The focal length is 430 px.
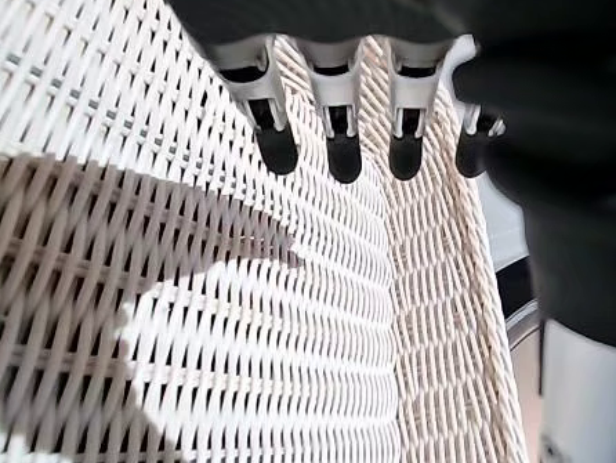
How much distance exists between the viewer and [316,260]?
0.203 m

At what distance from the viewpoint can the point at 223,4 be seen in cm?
7.8

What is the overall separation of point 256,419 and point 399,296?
12.7 cm

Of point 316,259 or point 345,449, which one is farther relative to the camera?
point 316,259

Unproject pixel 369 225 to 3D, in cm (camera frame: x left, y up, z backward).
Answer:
(-3.7, 0.3, -25.4)

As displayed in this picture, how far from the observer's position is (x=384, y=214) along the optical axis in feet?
0.901

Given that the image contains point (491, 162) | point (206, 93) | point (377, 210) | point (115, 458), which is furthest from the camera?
point (377, 210)

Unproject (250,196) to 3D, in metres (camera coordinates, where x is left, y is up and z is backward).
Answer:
(0.023, 0.014, -0.184)

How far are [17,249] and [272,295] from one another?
0.281ft

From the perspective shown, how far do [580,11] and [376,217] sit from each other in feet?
0.722

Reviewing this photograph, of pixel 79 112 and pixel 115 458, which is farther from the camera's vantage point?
pixel 79 112

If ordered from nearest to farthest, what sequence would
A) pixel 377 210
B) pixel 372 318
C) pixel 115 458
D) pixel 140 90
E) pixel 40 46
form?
pixel 115 458, pixel 40 46, pixel 140 90, pixel 372 318, pixel 377 210

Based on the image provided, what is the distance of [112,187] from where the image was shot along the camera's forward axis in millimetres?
138

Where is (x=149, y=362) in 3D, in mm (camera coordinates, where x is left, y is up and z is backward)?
(45, -38, -125)

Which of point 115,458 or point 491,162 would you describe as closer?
point 491,162

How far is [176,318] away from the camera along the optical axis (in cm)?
13.7

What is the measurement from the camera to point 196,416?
0.423ft

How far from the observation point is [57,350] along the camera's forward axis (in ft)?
0.358

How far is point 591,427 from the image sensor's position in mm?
65

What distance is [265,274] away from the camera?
0.576 ft

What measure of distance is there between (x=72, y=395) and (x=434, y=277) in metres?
0.190

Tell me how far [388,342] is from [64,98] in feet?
0.566

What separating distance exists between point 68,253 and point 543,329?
0.115 metres
